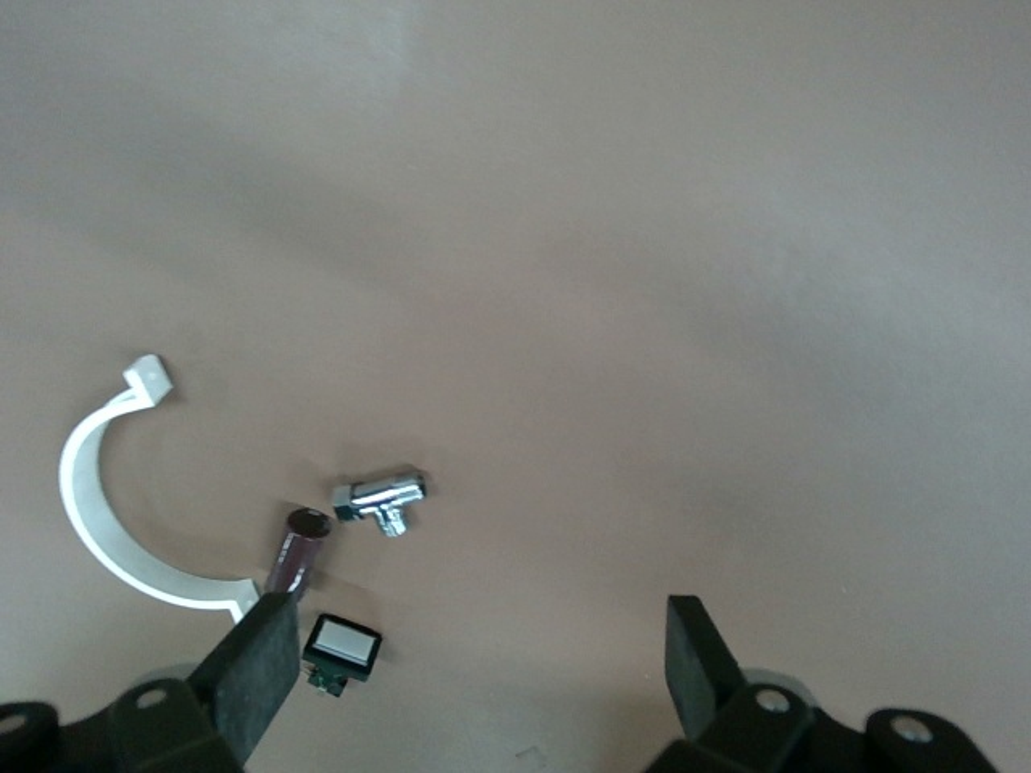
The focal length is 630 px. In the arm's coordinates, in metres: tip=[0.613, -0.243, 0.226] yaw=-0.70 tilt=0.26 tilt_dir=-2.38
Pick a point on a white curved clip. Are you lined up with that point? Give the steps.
White curved clip: at (99, 527)
Going straight down, the gripper lands at: (513, 365)
Gap right in the image ≈ -0.286 m
Gap up in the image ≈ -0.110 m
Image right, in the arm's axes = (cos(yaw), sin(yaw)) = (cos(-0.70), sin(-0.70)) = (0.765, -0.644)
Image up, in the arm's axes = (-sin(yaw), cos(yaw)) = (0.644, 0.765)
Move = gap right × image right + gap up × image up = -0.286 × (0.765, -0.644) + (-0.110) × (0.644, 0.765) = (-0.290, 0.100) m
Target = tip + move = (0.613, -0.243) + (-0.290, 0.100) = (0.323, -0.143) m
Distance to move = √((-0.290)² + 0.100²) = 0.307 m
Lined up (within 0.02 m)? 0.307 ≥ 0.02, so no
